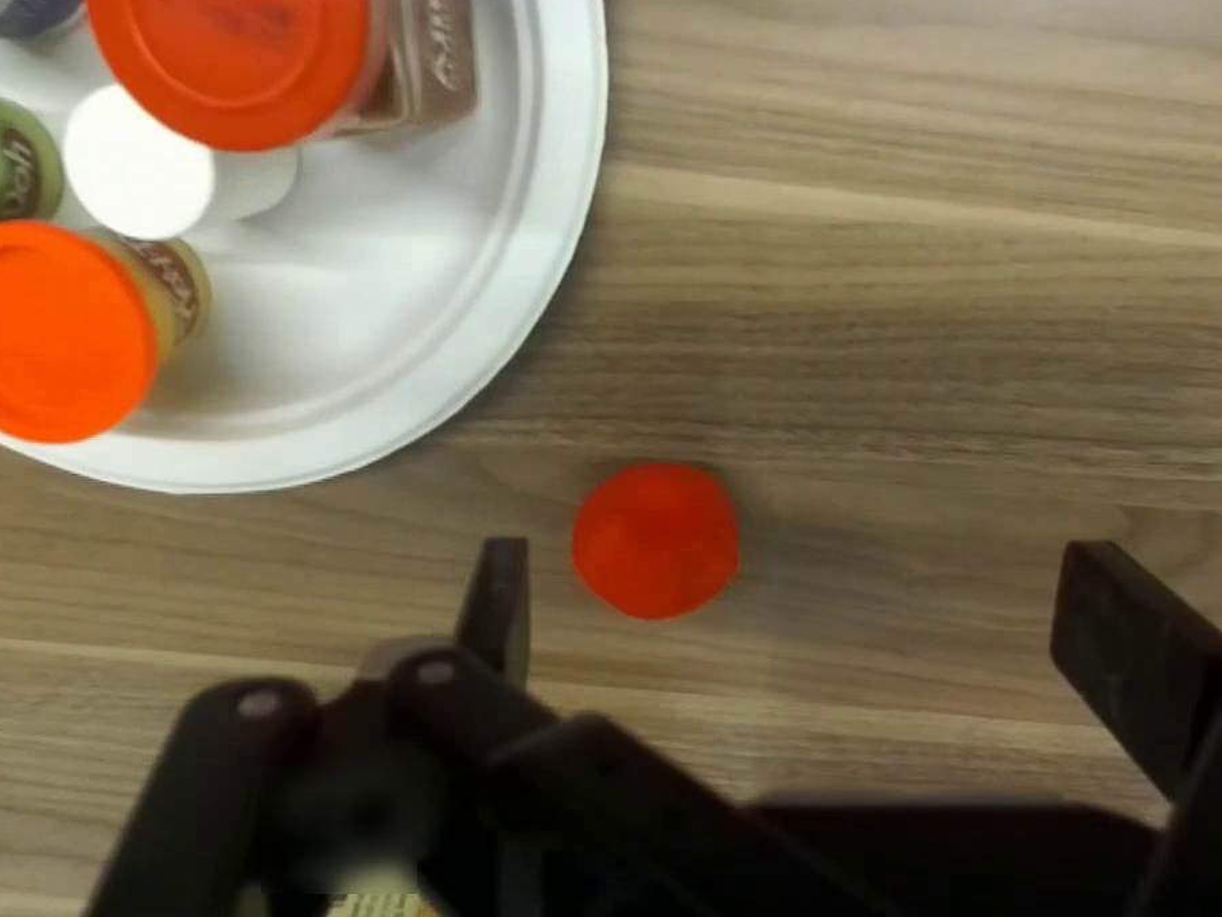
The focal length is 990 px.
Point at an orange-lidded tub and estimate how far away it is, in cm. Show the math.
Location: (39, 330)
Endpoints: (47, 442), (76, 232)
Size in the image = sqrt((76 - 47)^2 + (442 - 232)^2) = 212 px
Actual size ≈ 5.0 cm
Depth = focal length * actual size / size in the image = 990 * 5.0 / 212 = 23.3 cm
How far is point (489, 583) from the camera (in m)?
0.140
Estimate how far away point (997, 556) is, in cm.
29.7
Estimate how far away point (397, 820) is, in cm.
11.4
